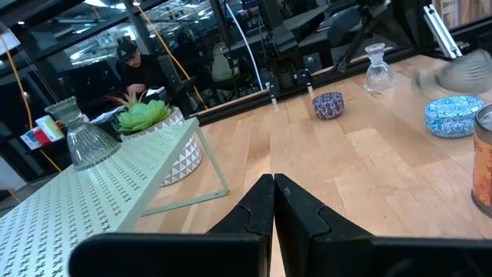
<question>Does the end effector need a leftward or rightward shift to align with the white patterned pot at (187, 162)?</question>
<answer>Left</answer>
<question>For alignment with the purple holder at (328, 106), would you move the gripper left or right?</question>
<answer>Right</answer>
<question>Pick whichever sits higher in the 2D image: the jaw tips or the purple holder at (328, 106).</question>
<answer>The purple holder at (328, 106)</answer>
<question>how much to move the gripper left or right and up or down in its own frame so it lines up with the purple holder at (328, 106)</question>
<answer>Right by 15.2 centimetres, down by 5.2 centimetres</answer>
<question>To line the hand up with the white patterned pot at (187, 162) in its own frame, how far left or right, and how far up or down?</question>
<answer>Left by 14.1 centimetres, down by 16.8 centimetres</answer>
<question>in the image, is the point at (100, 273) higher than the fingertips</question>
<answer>No</answer>
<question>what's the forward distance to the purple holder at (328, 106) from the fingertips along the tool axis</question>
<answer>About 40.6 centimetres</answer>
